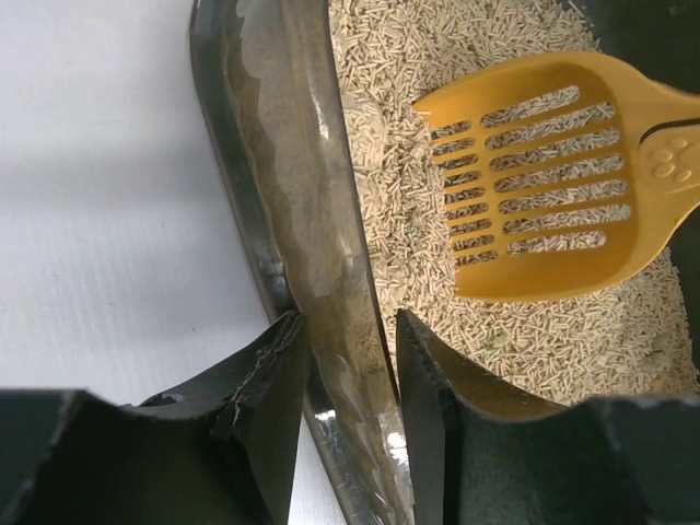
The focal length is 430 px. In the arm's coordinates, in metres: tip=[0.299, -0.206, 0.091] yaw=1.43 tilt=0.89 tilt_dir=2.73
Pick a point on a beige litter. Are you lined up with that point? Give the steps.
Beige litter: pixel (616, 339)
Where the gripper would land if it went straight down: (350, 318)
Gap right in the picture ≈ 0.185 m
Gap up in the picture ≈ -0.029 m
Picture right, in the arm's axes = (cos(yaw), sin(yaw)) = (cos(1.43), sin(1.43)) = (0.140, 0.990)
Picture up, in the arm's axes = (-sin(yaw), cos(yaw)) = (-0.990, 0.140)
Move = gap right × picture right + gap up × picture up = 0.185 × (0.140, 0.990) + (-0.029) × (-0.990, 0.140) = (0.055, 0.179) m
Goal = tip + move = (0.299, -0.206) + (0.055, 0.179) = (0.354, -0.027) m
Distance to move = √(0.055² + 0.179²) = 0.187 m
Lined up (within 0.02 m)? 0.187 ≥ 0.02, so no
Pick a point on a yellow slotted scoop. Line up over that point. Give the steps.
Yellow slotted scoop: pixel (657, 144)
Where the gripper would land if it went straight down: (350, 318)
Gap right in the picture ≈ 0.106 m
Gap up in the picture ≈ 0.062 m
Picture right, in the arm's axes = (cos(yaw), sin(yaw)) = (cos(1.43), sin(1.43)) = (0.140, 0.990)
Picture up, in the arm's axes = (-sin(yaw), cos(yaw)) = (-0.990, 0.140)
Move = gap right × picture right + gap up × picture up = 0.106 × (0.140, 0.990) + 0.062 × (-0.990, 0.140) = (-0.047, 0.114) m
Goal = tip + move = (0.299, -0.206) + (-0.047, 0.114) = (0.252, -0.092) m
Distance to move = √((-0.047)² + 0.114²) = 0.123 m
Already lined up (within 0.02 m)? 0.123 ≥ 0.02, so no
